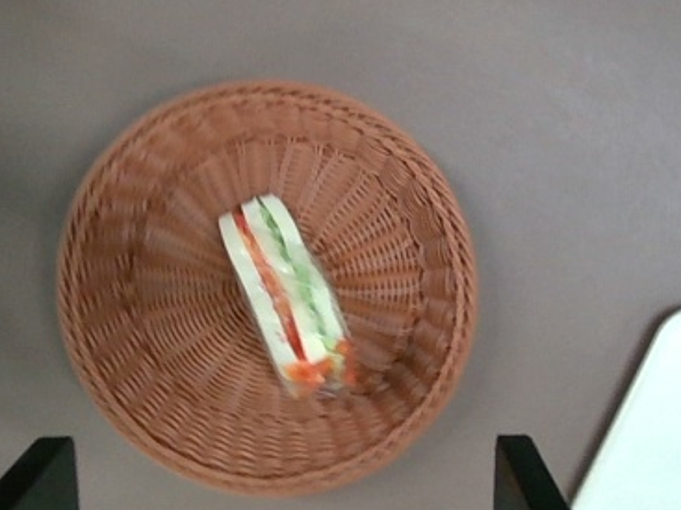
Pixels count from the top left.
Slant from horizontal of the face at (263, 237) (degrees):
51
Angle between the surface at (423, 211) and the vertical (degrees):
30
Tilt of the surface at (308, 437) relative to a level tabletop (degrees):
52
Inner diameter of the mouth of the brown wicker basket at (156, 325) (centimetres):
27
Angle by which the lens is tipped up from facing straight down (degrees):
10
